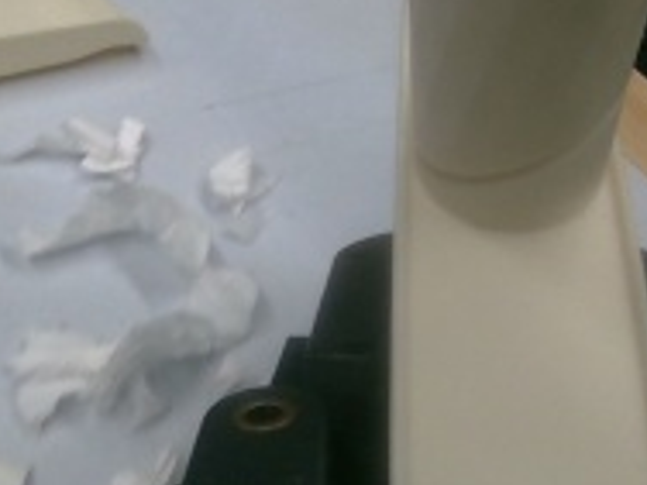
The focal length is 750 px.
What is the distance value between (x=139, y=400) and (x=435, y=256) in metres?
0.135

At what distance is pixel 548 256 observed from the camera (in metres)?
0.086

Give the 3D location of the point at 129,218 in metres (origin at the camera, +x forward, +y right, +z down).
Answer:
(0.245, -0.059, -0.007)

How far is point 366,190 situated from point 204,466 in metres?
0.210

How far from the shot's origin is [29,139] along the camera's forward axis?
0.262 m

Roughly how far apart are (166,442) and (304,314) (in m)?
0.056

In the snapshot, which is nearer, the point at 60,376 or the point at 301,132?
the point at 60,376

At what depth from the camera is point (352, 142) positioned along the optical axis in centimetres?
28.9

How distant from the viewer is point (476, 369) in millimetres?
78

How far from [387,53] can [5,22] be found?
0.489ft

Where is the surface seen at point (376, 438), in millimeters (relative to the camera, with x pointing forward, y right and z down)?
(78, 6, 21)

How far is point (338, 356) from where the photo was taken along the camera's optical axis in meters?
0.083

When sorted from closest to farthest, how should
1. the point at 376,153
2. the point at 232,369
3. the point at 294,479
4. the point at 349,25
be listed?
the point at 294,479 → the point at 232,369 → the point at 376,153 → the point at 349,25

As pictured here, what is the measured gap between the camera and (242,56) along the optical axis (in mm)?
314

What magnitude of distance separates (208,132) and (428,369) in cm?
21.4

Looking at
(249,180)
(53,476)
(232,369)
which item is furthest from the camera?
(249,180)

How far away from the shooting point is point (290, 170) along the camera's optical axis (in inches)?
10.75

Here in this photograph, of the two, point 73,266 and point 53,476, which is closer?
point 53,476

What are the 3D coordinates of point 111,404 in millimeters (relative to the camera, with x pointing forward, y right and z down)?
(200, -53, 42)

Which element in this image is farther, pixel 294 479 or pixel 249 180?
pixel 249 180

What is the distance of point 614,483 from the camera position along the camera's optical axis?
0.220 feet

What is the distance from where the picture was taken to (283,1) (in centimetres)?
34.8
